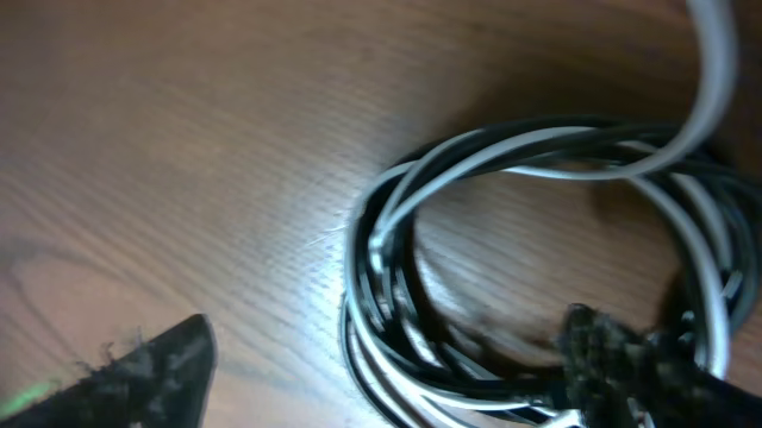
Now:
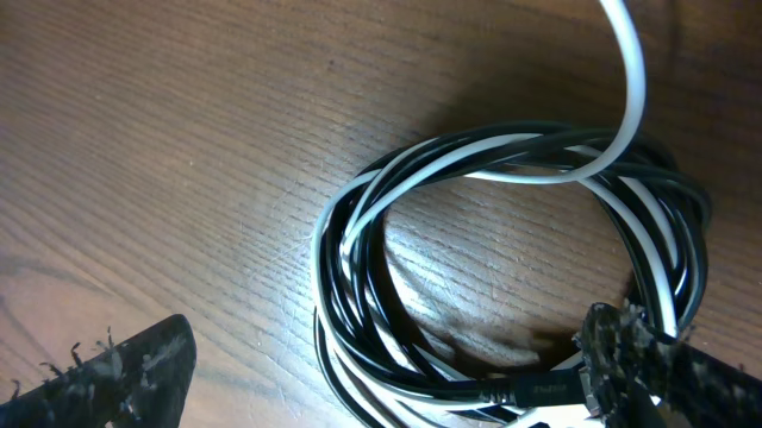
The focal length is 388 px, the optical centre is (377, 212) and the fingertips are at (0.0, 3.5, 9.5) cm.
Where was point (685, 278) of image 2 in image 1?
[740, 281]
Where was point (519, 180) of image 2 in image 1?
[562, 175]
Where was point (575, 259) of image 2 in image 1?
[615, 259]
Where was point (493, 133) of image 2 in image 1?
[540, 126]
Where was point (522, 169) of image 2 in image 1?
[566, 164]
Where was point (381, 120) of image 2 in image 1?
[417, 111]
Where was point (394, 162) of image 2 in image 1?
[432, 153]
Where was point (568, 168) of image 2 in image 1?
[617, 163]
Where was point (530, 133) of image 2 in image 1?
[579, 127]
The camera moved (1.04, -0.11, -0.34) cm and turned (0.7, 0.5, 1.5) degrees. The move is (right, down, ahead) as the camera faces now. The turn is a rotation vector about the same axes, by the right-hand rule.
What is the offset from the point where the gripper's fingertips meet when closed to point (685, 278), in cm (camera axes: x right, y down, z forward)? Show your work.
Same point in image 1: (740, 281)
Lens distortion: small
With the camera's turn undone = (740, 281) rotated by (-0.7, -0.5, -1.5) degrees = (736, 276)
Shift in x = 736 − 685 = 51 px
Pixels from centre = 736 − 377 = 359 px
Depth = (focal length × move right − pixels from centre × move ahead) ÷ shift = (388 × 1.04 − 359 × (-0.34)) ÷ 51 = (403.52 − (-122.06)) ÷ 51 = 525.58 ÷ 51 = 10.3 cm
Right of the camera = (x − centre x) × depth ÷ focal length = (685 − 377) × 10.3 ÷ 388 = 8.2 cm
Down from the camera = (y − centre y) × depth ÷ focal length = (278 − 212) × 10.3 ÷ 388 = 1.8 cm
From the fingertips = (right, down, depth) − fingertips = (8.2, 1.8, 10.3) − (0.0, 3.5, 9.5) = (8.2, -1.7, 0.8) cm
If I closed now, would that point be between the fingertips? no
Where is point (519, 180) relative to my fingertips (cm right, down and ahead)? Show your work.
Same point in image 1: (562, 175)
Lens distortion: small
With the camera's turn undone = (562, 175) rotated by (-0.7, -0.5, -1.5) degrees = (557, 175)
Shift in x = 557 − 519 = 38 px
Pixels from centre = 557 − 377 = 180 px
Depth = (focal length × move right − pixels from centre × move ahead) ÷ shift = (388 × 1.04 − 180 × (-0.34)) ÷ 38 = (403.52 − (-61.2)) ÷ 38 = 464.72 ÷ 38 = 12.2 cm
Right of the camera = (x − centre x) × depth ÷ focal length = (519 − 377) × 12.2 ÷ 388 = 4.5 cm
Down from the camera = (y − centre y) × depth ÷ focal length = (180 − 212) × 12.2 ÷ 388 = -1.0 cm
From the fingertips = (right, down, depth) − fingertips = (4.5, -1.0, 12.2) − (0.0, 3.5, 9.5) = (4.5, -4.5, 2.7) cm
If I closed now, would that point be between the fingertips? no
